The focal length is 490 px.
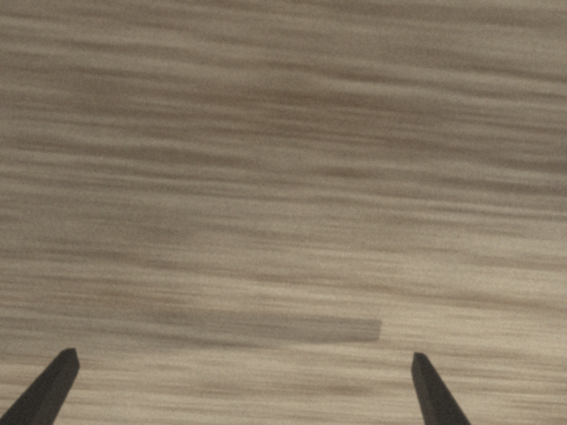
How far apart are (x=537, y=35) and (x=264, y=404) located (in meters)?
0.115

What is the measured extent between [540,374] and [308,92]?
103 millimetres

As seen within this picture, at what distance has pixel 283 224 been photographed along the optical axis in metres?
0.113

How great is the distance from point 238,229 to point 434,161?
0.046 metres

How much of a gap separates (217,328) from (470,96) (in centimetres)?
8.3

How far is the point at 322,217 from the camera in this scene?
112 mm

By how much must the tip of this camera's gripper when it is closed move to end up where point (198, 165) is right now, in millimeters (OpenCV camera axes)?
(-9, -46, -12)

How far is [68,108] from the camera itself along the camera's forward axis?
10.0 centimetres

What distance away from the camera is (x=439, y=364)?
0.134 m

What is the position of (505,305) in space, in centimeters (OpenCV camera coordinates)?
(5.6, 2.4, 12.3)

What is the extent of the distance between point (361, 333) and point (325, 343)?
0.033 ft

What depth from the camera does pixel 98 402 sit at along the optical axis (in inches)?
5.60

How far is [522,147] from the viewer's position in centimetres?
10.3

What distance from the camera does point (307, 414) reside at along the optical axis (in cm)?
14.4

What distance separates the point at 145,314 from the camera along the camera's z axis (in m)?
0.126

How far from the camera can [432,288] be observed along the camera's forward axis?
121 mm

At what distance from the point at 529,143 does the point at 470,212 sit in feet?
0.062

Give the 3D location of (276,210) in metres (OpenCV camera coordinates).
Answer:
(-0.002, 0.000, 0.111)

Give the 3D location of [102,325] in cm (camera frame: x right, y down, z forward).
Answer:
(-4.7, 2.9, 12.8)
